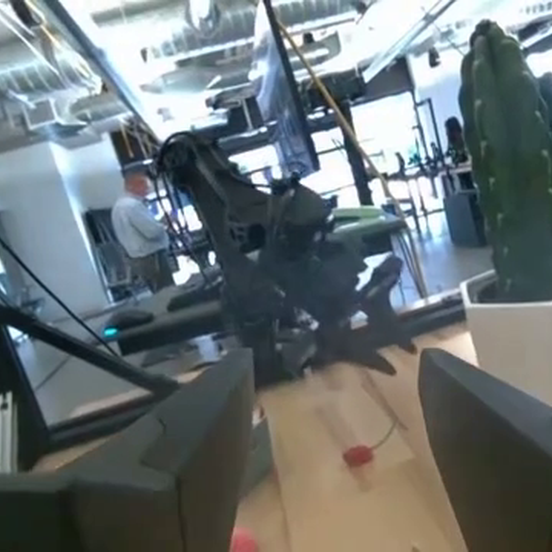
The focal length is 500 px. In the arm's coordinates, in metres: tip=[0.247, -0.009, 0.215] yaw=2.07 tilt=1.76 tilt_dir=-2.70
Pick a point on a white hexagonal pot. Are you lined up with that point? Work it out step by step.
White hexagonal pot: pixel (548, 344)
Where the gripper would land, going straight down: below the picture
Offset right in the picture ≈ 0.164 m
Offset up in the picture ≈ 0.282 m
Picture right, in the arm's axes = (cos(yaw), sin(yaw)) = (cos(2.07), sin(2.07)) = (-0.479, 0.878)
Picture up, in the arm's axes = (-sin(yaw), cos(yaw)) = (-0.878, -0.479)
Move = offset right · picture right + offset up · picture up = 0.164 · (-0.479, 0.878) + 0.282 · (-0.878, -0.479) = (-0.326, 0.009) m
New position = tip + move = (0.247, -0.009) + (-0.326, 0.009) = (-0.079, 0.000) m
Distance to move = √((-0.326)² + 0.009²) = 0.326 m
Lined up (within 0.02 m)? 0.326 ≥ 0.02, so no
